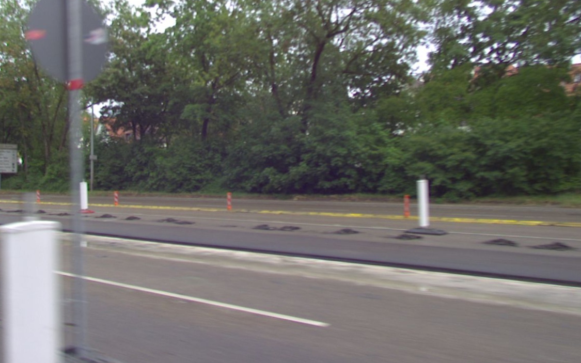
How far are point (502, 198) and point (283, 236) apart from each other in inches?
536

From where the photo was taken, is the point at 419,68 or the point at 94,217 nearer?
the point at 94,217

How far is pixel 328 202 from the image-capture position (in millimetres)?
26105

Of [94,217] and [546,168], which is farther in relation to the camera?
[546,168]

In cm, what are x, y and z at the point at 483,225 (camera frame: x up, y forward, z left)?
(-112, 1444, -494)

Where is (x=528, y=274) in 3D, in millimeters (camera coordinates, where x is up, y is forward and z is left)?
(-1285, 7942, -3302)

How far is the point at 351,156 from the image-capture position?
2597 cm

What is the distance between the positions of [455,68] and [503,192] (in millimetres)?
9807

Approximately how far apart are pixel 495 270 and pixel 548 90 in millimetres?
21073

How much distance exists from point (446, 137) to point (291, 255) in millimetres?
15873

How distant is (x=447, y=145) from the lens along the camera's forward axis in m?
24.0

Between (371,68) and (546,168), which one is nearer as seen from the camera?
(546,168)

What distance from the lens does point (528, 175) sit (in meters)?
22.8

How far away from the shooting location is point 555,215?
1835 centimetres

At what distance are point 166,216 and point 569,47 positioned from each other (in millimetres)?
16993

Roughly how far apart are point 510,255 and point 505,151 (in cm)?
1354

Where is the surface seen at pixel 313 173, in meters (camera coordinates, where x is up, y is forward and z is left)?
(0.42, 26.63, -1.07)

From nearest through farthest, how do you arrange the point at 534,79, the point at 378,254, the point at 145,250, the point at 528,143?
the point at 378,254 → the point at 145,250 → the point at 528,143 → the point at 534,79

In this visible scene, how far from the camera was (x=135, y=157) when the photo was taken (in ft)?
115

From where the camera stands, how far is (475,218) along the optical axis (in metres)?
17.1

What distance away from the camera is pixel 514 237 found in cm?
1225

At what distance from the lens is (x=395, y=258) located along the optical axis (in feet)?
30.2

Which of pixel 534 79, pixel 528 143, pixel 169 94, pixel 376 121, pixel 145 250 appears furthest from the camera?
pixel 169 94
